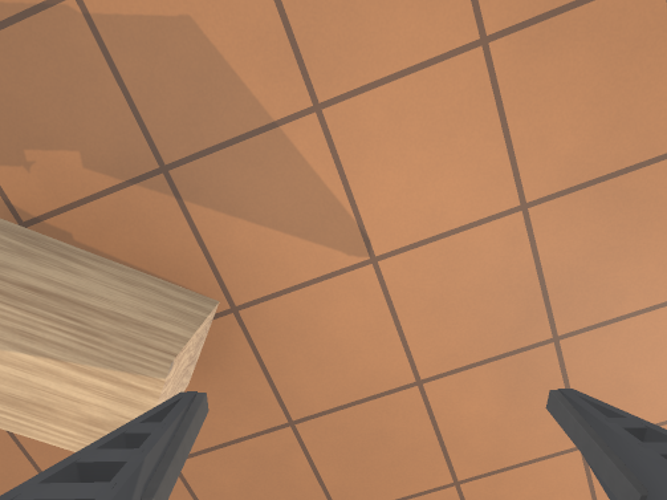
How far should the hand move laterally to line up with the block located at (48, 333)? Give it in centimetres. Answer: 7.1cm to the left
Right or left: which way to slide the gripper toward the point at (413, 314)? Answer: Right
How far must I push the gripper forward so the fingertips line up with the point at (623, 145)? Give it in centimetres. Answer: Approximately 3.5cm
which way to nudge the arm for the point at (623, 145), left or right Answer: Right
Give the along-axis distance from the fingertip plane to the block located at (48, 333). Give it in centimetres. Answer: Approximately 0.6cm
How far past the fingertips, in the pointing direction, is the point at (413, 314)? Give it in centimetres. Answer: Approximately 3.4cm
